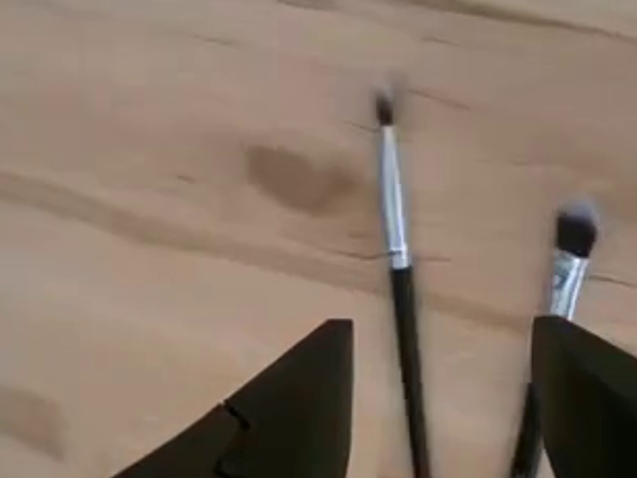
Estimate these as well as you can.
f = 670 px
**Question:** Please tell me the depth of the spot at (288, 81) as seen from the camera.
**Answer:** Its depth is about 7.1 in.

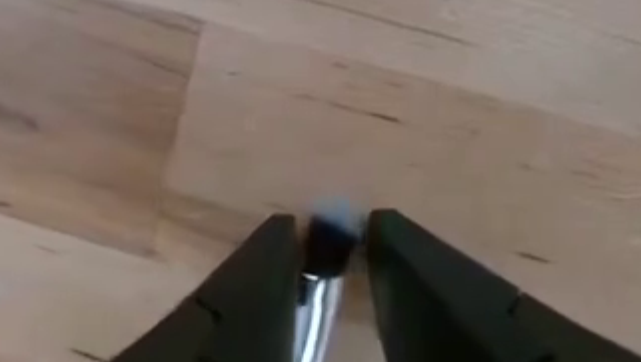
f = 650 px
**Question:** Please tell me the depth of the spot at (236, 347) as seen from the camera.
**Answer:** Its depth is about 2.5 in.

